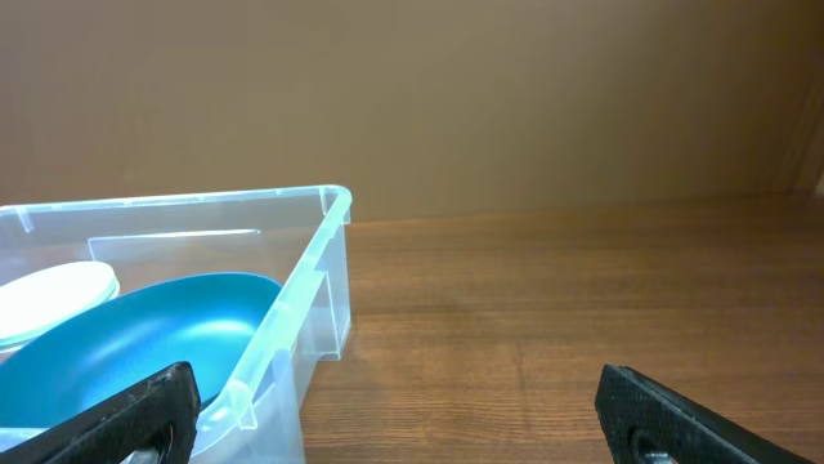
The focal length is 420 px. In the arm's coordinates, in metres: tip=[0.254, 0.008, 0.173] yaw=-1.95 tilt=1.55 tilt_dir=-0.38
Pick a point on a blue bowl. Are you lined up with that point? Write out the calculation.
Blue bowl: pixel (129, 337)
Spot straight below the gripper: below the picture
Error right in the picture ≈ -0.257 m
Error up in the picture ≈ 0.210 m
Picture right, in the arm's axes = (cos(yaw), sin(yaw)) = (cos(-1.95), sin(-1.95)) = (-0.370, -0.929)
Picture up, in the arm's axes = (-sin(yaw), cos(yaw)) = (0.929, -0.370)
Move = error right × picture right + error up × picture up = -0.257 × (-0.370, -0.929) + 0.210 × (0.929, -0.370) = (0.290, 0.161) m
Target = tip + move = (0.254, 0.008) + (0.290, 0.161) = (0.544, 0.169) m
Length of the move = √(0.290² + 0.161²) = 0.332 m
Lined up (within 0.02 m)? 0.332 ≥ 0.02, so no
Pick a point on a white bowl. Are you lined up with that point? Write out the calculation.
White bowl: pixel (50, 297)
Spot straight below the gripper: below the picture
Error right in the picture ≈ -0.338 m
Error up in the picture ≈ 0.239 m
Picture right, in the arm's axes = (cos(yaw), sin(yaw)) = (cos(-1.95), sin(-1.95)) = (-0.370, -0.929)
Picture up, in the arm's axes = (-sin(yaw), cos(yaw)) = (0.929, -0.370)
Move = error right × picture right + error up × picture up = -0.338 × (-0.370, -0.929) + 0.239 × (0.929, -0.370) = (0.347, 0.226) m
Target = tip + move = (0.254, 0.008) + (0.347, 0.226) = (0.601, 0.234) m
Length of the move = √(0.347² + 0.226²) = 0.414 m
Lined up (within 0.02 m)? 0.414 ≥ 0.02, so no
